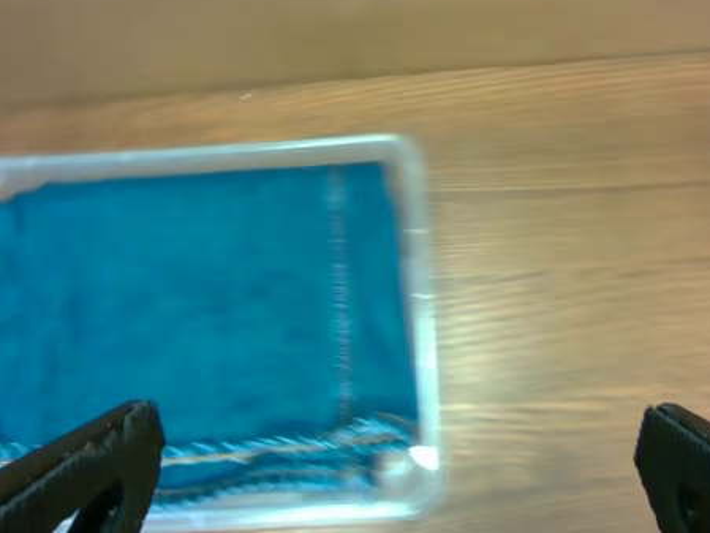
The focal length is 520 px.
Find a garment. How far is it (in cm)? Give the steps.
Pixel: (193, 293)
Edge pixels: (173, 178), (195, 500)
Span in the image = sqrt((195 - 173)^2 + (500 - 178)^2) = 323 px
Physical span: about 23.1 cm
Distance = focal length * physical span / span in the image = 520 * 23.1 / 323 = 37.2 cm
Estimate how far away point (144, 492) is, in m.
0.092
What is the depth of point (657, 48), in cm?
60.3
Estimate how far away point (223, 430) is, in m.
0.342
